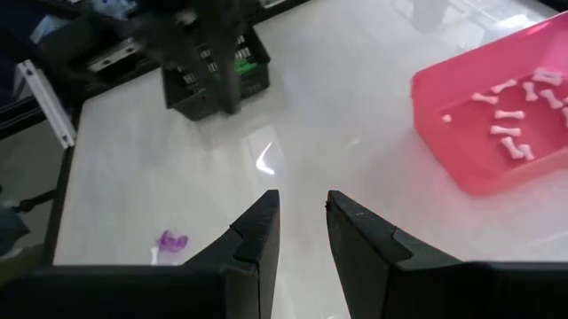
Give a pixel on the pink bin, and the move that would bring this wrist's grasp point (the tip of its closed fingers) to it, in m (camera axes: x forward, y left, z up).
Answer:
(497,115), offset (0.195, -0.217, 0.064)

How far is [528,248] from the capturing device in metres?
0.240

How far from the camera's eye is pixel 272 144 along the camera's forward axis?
1.223 feet

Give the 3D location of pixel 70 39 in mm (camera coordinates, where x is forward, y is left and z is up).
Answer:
(189, 140, 78)

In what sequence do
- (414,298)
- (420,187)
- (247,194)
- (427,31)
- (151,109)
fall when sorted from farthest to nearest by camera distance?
(151,109)
(427,31)
(247,194)
(420,187)
(414,298)

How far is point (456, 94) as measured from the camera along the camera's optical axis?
32.0cm

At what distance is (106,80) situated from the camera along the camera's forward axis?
234 millimetres

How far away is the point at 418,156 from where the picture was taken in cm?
31.1

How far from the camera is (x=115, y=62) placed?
0.221m

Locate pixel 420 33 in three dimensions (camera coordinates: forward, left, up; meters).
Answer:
(0.412, -0.197, 0.179)

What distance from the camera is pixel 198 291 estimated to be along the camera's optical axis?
0.113 feet

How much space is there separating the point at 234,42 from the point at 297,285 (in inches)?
8.67

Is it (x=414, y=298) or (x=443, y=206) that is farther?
(x=443, y=206)

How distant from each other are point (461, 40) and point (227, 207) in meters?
0.375

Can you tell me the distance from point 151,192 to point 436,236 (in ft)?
1.112

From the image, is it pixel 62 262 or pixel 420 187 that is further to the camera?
pixel 62 262

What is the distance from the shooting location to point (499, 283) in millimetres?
36

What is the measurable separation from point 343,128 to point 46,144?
52.2cm
